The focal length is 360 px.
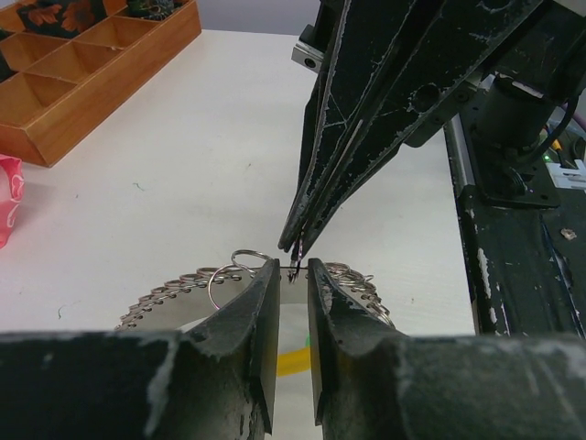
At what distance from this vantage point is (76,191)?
1.137 feet

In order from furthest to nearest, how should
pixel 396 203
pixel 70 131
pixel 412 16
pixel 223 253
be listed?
pixel 70 131, pixel 396 203, pixel 223 253, pixel 412 16

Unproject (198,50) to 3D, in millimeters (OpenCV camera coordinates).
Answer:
(-153, -256, 541)

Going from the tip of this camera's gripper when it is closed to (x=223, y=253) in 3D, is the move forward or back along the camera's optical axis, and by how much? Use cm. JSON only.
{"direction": "forward", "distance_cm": 15.0}

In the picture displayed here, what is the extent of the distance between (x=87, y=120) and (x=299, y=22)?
369mm

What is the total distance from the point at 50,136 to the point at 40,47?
20.1cm

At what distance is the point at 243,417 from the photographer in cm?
6.2

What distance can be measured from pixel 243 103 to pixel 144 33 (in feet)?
0.653

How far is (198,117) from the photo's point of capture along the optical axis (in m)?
0.427

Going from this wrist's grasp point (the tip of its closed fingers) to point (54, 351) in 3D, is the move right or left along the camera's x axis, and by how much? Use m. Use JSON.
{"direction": "left", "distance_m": 0.020}

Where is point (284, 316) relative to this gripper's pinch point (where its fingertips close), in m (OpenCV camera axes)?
(-0.008, 0.052, 0.114)

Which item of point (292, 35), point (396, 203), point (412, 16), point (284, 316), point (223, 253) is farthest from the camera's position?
point (292, 35)

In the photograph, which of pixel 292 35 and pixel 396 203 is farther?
pixel 292 35

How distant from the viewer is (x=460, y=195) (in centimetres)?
34.6

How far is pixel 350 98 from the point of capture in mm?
120

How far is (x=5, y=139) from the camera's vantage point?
35.2 centimetres

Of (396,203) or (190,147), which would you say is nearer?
(396,203)

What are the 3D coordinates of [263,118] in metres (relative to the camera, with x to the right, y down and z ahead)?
(-0.042, -0.120, 0.425)

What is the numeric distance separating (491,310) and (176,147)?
1.112ft

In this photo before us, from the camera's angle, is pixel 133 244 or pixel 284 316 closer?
pixel 284 316

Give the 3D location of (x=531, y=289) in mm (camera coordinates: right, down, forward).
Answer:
(181, 54, 275)

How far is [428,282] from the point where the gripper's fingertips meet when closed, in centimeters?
17.2

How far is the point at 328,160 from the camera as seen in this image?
13.0 cm

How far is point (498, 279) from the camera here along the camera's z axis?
0.282 meters

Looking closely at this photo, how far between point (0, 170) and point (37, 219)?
5.1cm

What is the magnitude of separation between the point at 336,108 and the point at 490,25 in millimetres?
49

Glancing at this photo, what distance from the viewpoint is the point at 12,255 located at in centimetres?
29.7
